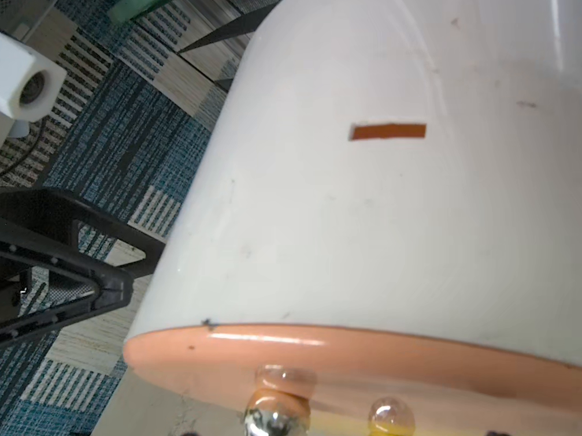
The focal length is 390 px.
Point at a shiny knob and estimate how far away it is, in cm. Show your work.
Pixel: (278, 414)
Opposite edges: (243, 423), (309, 423)
Apparent span = 309 - 243 = 66 px
Actual span ≈ 2.2 cm
Distance = focal length × actual span / apparent span = 390 × 2.2 / 66 = 13.0 cm
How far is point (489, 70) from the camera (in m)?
0.124
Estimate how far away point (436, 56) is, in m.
0.127
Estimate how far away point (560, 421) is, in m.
0.097
